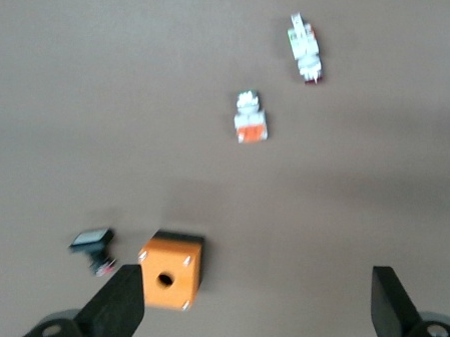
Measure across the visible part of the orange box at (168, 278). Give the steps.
Actual span ~ 9.7 cm
Edge pixels: (164, 307), (175, 233)
Span in the image = sqrt((175 - 164)**2 + (307 - 233)**2) = 75 px
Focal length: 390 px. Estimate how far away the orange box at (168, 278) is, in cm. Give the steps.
Depth = focal length * actual span / span in the image = 390 * 9.7 / 75 = 50.4 cm
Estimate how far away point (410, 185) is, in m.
0.526
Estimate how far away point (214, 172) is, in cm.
53.4
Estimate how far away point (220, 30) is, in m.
0.497
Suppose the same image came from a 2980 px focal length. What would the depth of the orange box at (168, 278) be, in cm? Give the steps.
Depth = focal length * actual span / span in the image = 2980 * 9.7 / 75 = 385.4 cm
